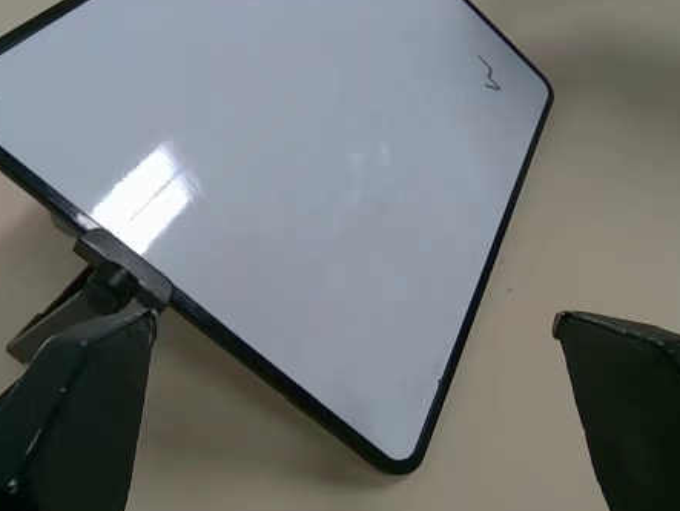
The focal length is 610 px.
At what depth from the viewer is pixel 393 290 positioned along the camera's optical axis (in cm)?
24.5

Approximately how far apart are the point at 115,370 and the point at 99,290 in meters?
0.107

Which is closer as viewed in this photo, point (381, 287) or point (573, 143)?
point (381, 287)

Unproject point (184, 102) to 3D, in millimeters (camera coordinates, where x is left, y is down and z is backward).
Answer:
(58, -57, -223)

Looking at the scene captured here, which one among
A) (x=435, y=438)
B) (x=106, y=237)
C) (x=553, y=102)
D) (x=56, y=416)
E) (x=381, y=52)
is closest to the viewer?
(x=56, y=416)

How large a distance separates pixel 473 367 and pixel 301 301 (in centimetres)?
8.0

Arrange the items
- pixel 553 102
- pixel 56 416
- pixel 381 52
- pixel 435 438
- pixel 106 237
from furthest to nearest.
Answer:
pixel 553 102, pixel 381 52, pixel 435 438, pixel 106 237, pixel 56 416

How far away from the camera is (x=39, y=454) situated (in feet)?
0.191

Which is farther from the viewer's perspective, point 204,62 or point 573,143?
point 573,143

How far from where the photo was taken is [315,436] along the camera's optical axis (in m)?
0.229

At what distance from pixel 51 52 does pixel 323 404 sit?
5.96 inches

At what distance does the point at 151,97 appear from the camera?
21.6 centimetres

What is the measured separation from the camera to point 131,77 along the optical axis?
214mm

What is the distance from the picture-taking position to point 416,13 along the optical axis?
338 mm

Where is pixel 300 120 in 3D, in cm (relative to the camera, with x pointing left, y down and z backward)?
(1.7, -5.6, -25.4)

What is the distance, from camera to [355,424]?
211 mm

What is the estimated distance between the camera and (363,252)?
0.801 feet

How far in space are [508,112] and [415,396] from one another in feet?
0.622

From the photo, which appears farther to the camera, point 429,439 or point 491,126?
point 491,126

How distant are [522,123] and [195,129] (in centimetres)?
20.4

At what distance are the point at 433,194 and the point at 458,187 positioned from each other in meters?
0.018

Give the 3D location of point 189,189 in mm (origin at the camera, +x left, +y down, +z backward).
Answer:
(53, -23, -210)

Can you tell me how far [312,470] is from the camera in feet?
0.719
